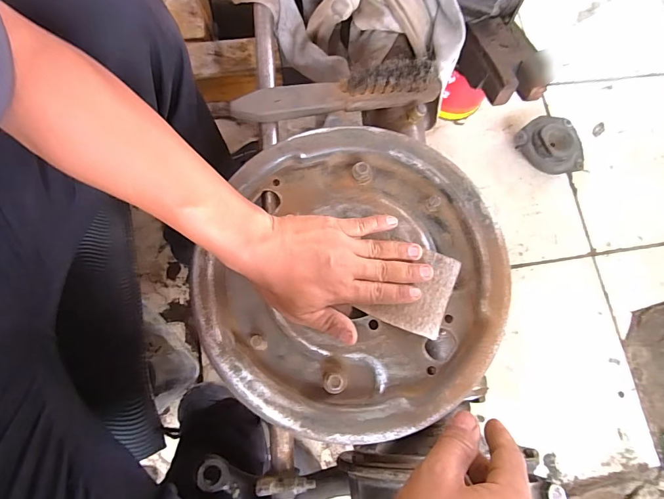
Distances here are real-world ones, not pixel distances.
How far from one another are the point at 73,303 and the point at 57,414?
0.210 metres

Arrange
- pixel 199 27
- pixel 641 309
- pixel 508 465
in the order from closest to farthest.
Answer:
1. pixel 508 465
2. pixel 199 27
3. pixel 641 309

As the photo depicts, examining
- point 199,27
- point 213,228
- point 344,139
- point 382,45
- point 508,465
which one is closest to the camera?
point 508,465

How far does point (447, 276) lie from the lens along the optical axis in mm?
366

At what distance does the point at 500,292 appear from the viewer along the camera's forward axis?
0.352m

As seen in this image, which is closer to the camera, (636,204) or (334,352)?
(334,352)

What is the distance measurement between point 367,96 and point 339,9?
0.366 feet

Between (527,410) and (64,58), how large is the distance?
79.2cm

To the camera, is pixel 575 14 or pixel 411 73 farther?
pixel 575 14

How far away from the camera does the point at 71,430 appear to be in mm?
309

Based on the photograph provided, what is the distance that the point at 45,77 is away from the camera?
23.9cm

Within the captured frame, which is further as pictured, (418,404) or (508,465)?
(418,404)

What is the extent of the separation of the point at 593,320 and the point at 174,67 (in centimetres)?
81.4

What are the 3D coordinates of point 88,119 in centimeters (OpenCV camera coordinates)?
(-16.3, -8.7, 25.4)

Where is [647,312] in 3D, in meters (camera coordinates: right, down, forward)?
(0.614, 0.123, 0.736)

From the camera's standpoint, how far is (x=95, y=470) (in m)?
0.297

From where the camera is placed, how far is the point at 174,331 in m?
0.680

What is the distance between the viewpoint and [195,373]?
0.651 meters

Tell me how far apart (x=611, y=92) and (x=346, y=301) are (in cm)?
87.7

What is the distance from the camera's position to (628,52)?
0.857 meters

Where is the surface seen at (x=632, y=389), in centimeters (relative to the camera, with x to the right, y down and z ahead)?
(55.8, 26.0, 70.3)

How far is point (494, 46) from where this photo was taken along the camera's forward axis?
0.623 metres

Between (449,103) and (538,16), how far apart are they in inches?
13.55
